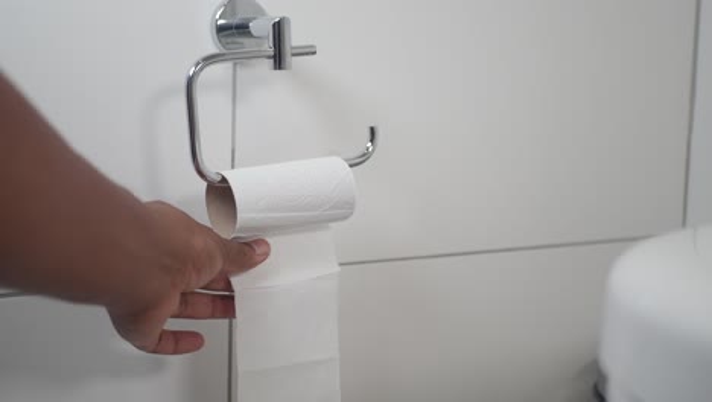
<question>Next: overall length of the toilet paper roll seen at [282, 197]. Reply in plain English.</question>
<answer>Taking its longest dimension, the toilet paper roll seen at [282, 197] measures about 9.6 centimetres.</answer>
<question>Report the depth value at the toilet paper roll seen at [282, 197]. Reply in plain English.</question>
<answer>The toilet paper roll seen at [282, 197] has a depth from the camera of 64.9 centimetres.</answer>
